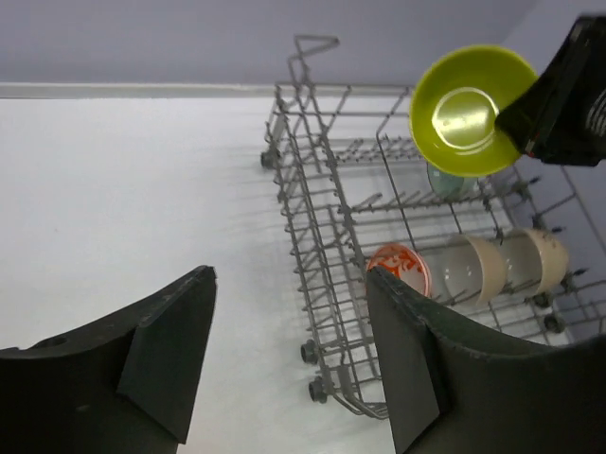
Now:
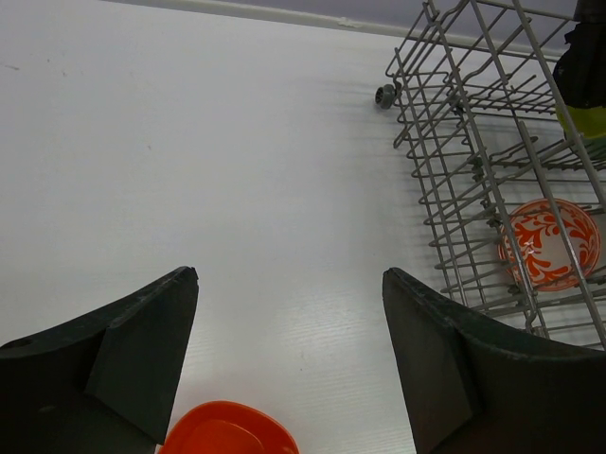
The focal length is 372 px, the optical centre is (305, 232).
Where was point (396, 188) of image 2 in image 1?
[278, 239]
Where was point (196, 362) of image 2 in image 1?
hidden
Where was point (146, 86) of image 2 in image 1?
[53, 173]
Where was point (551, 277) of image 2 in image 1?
hidden
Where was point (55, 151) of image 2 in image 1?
out of view
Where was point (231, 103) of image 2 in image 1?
[130, 179]
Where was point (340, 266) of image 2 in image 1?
[224, 314]
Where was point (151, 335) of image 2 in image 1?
on the gripper
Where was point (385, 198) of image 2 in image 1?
[268, 249]
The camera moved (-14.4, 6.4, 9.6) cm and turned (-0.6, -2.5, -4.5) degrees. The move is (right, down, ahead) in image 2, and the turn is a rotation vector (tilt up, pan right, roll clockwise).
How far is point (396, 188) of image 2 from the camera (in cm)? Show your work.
Match in image 1: (278, 239)
Lens distortion: small
Without the rotation = (278, 239) rotated by (0.6, 2.5, 4.5) degrees = (294, 234)
Shift in x = 294 - 396 = -102 px
Pixels from centre = 294 - 305 = -11 px
Depth = (focal length * move right - pixels from centre * move ahead) / shift = (372 * (-14.4) - (-11) * 9.6) / (-102) = (-5356.8 - (-105.6)) / (-102) = -5251.2 / (-102) = 51.5 cm
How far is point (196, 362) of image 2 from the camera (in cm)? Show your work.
Match in image 1: hidden, so can't triangulate
Depth by eye: about 36.5 cm
